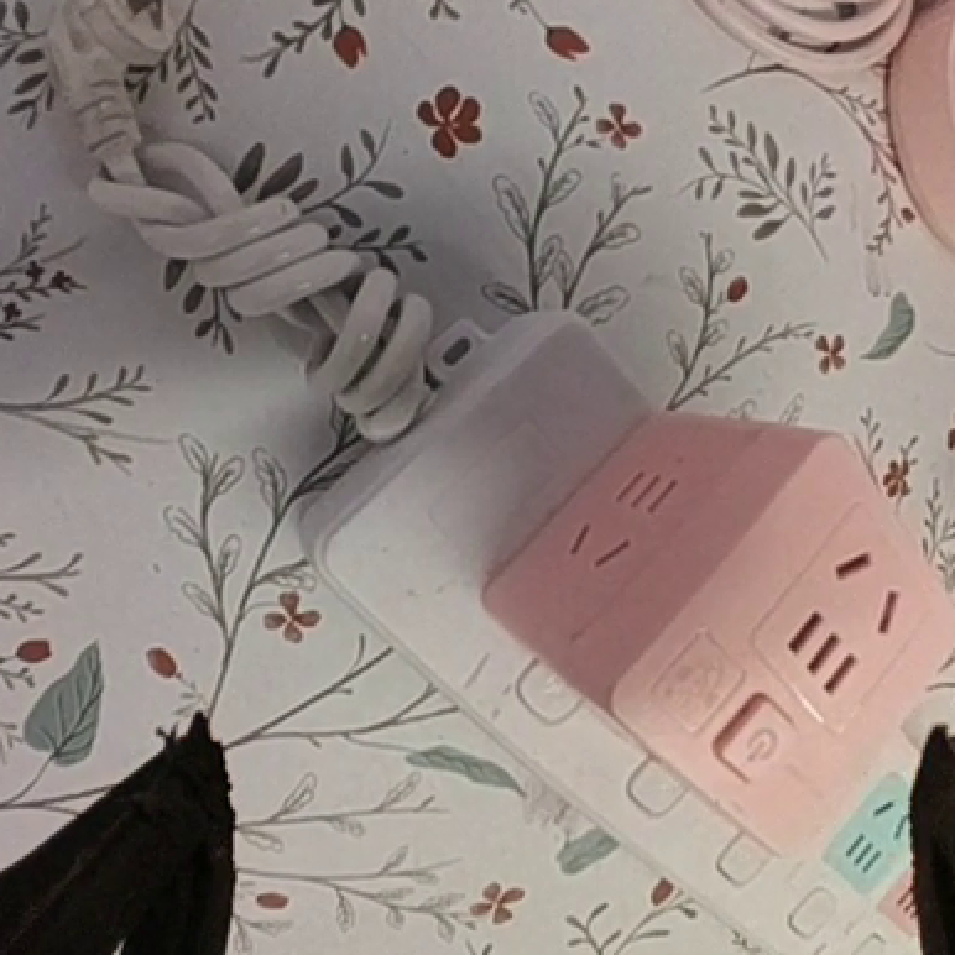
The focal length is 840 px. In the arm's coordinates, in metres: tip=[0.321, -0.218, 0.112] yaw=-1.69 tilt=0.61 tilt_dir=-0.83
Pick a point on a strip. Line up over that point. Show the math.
Strip: at (434, 483)
Spot straight below the gripper: (415, 624)
Gap right in the picture ≈ 0.004 m
Gap up in the picture ≈ 0.030 m
Picture right, in the arm's axes = (cos(yaw), sin(yaw)) = (cos(-1.69), sin(-1.69)) = (-0.119, -0.993)
Picture up, in the arm's axes = (-sin(yaw), cos(yaw)) = (0.993, -0.119)
Move = gap right * picture right + gap up * picture up = 0.004 * (-0.119, -0.993) + 0.030 * (0.993, -0.119) = (0.029, -0.008) m
Goal = tip + move = (0.321, -0.218) + (0.029, -0.008) = (0.350, -0.226) m
Length of the move = sqrt(0.029^2 + (-0.008)^2) = 0.030 m
Lined up already (within 0.02 m)? 0.030 >= 0.02, so no
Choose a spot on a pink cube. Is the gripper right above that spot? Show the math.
Pink cube: at (738, 612)
Spot straight below the gripper: (415, 624)
Gap right in the picture ≈ 0.037 m
Gap up in the picture ≈ 0.013 m
Picture right, in the arm's axes = (cos(yaw), sin(yaw)) = (cos(-1.69), sin(-1.69)) = (-0.119, -0.993)
Picture up, in the arm's axes = (-sin(yaw), cos(yaw)) = (0.993, -0.119)
Move = gap right * picture right + gap up * picture up = 0.037 * (-0.119, -0.993) + 0.013 * (0.993, -0.119) = (0.009, -0.038) m
Goal = tip + move = (0.321, -0.218) + (0.009, -0.038) = (0.330, -0.256) m
Length of the move = sqrt(0.009^2 + (-0.038)^2) = 0.039 m
Lined up (within 0.02 m)? 0.039 >= 0.02, so no
